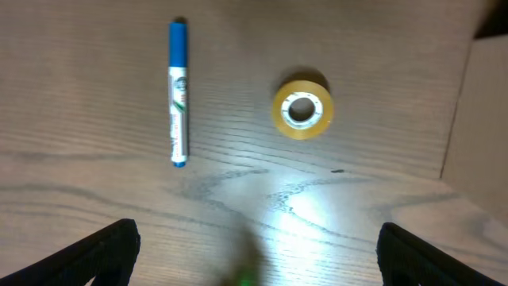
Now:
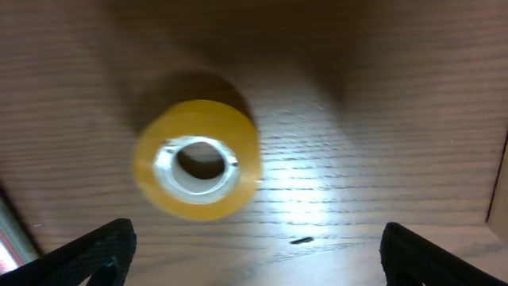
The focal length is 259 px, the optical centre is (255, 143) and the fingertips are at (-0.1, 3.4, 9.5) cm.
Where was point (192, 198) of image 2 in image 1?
[294, 125]
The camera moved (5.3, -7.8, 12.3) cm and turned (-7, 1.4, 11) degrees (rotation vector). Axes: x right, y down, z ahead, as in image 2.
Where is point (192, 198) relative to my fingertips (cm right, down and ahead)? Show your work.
In image 1: (294, 125)
Lens distortion: small
With the camera's turn undone = (294, 125) rotated by (7, -1.4, -11) degrees = (281, 86)
Parallax in y = 86 − 198 = -112 px
Pixels from centre = 86 − 143 = -57 px
Depth = (focal length × move down − pixels from centre × move ahead) ÷ parallax = (259 × (-7.8) − (-57) × 12.3) ÷ (-112) = (-2020.2 − (-701.1)) ÷ (-112) = -1319.1 ÷ (-112) = 11.8 cm
Right of the camera = (x − centre x) × depth ÷ focal length = (192 − 255) × 11.8 ÷ 259 = -2.9 cm
Down from the camera = (y − centre y) × depth ÷ focal length = (198 − 143) × 11.8 ÷ 259 = 2.5 cm
Offset = (right, down, depth) − fingertips = (-2.9, 2.5, 11.8) − (-0.1, 3.4, 9.5) = (-2.8, -0.9, 2.3) cm
If I closed now, would that point be between the fingertips? no
